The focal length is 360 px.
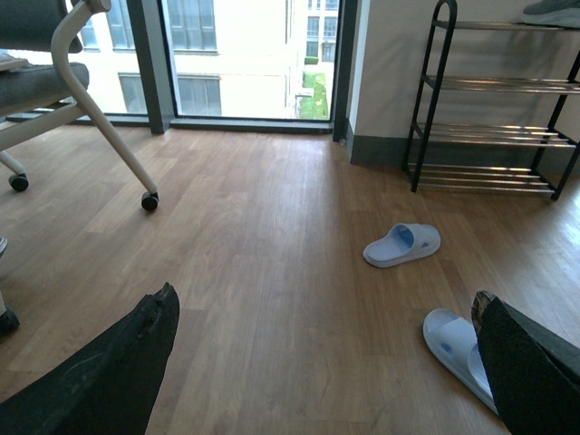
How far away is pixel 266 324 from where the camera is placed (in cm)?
72.7

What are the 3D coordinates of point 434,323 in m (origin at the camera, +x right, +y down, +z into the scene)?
(0.288, 0.202, 0.713)

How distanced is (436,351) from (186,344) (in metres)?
0.467

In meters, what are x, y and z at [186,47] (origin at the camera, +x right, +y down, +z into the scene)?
(-0.504, -0.854, 1.757)

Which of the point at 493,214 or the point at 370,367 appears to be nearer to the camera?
the point at 370,367

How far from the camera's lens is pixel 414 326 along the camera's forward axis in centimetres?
72.8

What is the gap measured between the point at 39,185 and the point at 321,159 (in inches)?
40.25

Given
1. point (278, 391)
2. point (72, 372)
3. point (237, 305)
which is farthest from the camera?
point (237, 305)

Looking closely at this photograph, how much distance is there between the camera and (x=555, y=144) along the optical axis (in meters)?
1.194

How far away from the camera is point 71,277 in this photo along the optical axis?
0.845 m

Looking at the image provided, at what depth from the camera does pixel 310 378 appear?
0.633m

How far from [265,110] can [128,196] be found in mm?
938

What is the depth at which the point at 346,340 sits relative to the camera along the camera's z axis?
0.699 metres

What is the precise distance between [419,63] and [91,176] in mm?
1218

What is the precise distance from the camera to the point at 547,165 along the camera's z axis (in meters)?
1.302

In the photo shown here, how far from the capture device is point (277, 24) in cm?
165.5

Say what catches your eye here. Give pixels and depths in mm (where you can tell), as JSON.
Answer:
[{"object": "wheeled chair", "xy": [86, 101], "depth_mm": 840}, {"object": "grey shoe", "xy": [552, 12]}]

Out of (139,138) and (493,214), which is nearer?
(493,214)
